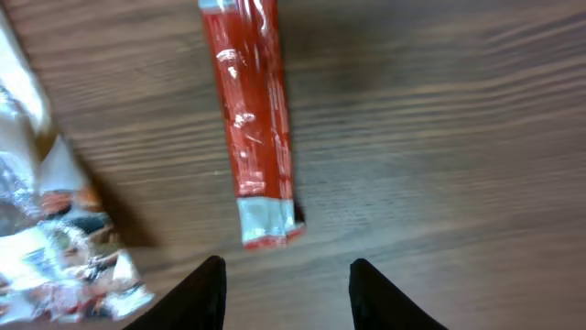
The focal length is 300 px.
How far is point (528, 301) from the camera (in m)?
0.170
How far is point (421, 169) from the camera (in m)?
0.141
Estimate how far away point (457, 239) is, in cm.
15.6
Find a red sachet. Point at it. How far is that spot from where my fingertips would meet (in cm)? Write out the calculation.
Where the fingertips would meet: at (289, 272), depth ≈ 9.5 cm
Red sachet: at (252, 120), depth ≈ 13.2 cm
Ahead = object depth - fingertip depth = 13.2 - 9.5 = 3.7 cm
Right of the fingertips ≈ -1.7 cm
Down from the fingertips ≈ -5.4 cm
Straight-line distance = sqrt(ahead^2 + right^2 + down^2) = sqrt(3.7^2 + (-1.7)^2 + (-5.4)^2) = 6.8 cm
